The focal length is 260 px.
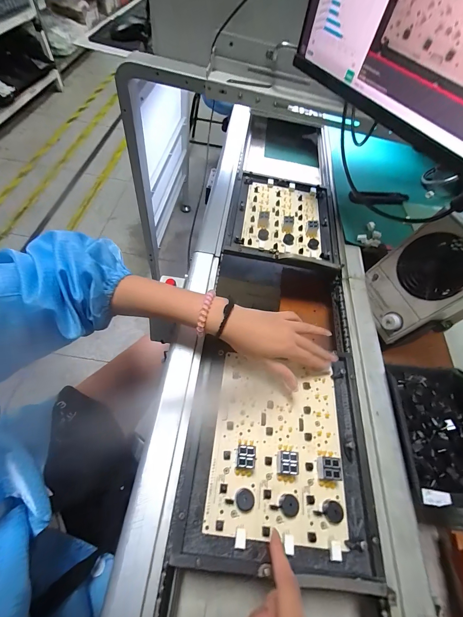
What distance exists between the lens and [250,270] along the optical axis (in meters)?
0.618

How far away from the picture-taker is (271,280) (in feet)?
2.005

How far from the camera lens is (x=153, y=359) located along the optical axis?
609 millimetres

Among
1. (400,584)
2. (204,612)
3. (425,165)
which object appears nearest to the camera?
(400,584)

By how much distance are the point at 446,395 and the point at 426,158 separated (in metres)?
0.581

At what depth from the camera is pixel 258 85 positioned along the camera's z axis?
0.560 meters

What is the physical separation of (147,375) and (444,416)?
0.548 metres

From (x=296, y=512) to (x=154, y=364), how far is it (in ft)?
1.335

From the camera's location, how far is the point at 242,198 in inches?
23.22

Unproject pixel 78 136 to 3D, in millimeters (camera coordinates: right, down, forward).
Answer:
(-961, -1078, 1655)

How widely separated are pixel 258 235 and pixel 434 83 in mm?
316

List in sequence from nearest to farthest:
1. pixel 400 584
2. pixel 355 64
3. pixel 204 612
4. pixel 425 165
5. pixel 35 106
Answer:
pixel 400 584, pixel 204 612, pixel 355 64, pixel 425 165, pixel 35 106

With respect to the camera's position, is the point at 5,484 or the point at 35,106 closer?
the point at 5,484

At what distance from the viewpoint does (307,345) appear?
37.4 cm

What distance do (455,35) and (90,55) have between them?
2.240 meters

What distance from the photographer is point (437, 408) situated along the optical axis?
403mm

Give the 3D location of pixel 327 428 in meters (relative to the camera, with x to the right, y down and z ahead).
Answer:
(0.132, 0.166, 0.365)

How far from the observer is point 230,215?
554 millimetres

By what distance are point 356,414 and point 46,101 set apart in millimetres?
2405

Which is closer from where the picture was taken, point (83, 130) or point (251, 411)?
point (251, 411)

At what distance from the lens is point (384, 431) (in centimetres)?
36.0

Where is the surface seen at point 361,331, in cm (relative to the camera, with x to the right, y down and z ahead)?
(21.8, 3.8, 44.2)

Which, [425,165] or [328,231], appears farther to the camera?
[425,165]
